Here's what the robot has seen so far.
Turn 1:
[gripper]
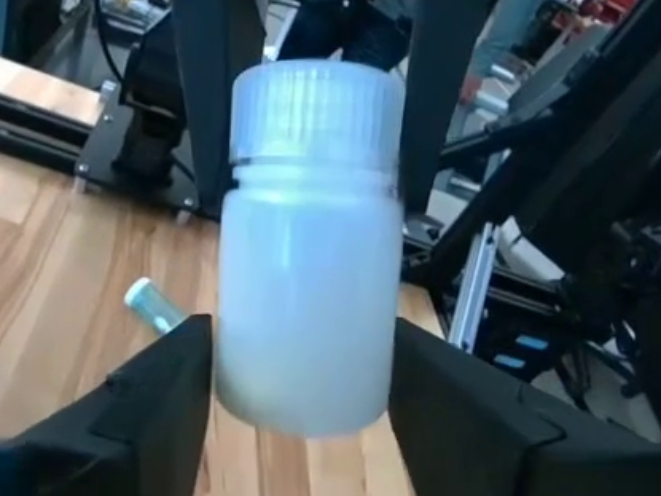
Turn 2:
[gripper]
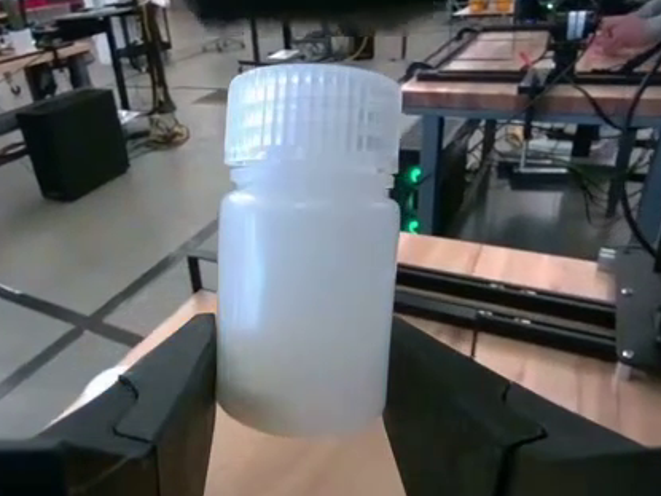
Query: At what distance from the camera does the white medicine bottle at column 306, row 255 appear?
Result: about 0.088 meters
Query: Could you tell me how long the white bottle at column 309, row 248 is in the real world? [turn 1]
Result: about 0.065 meters
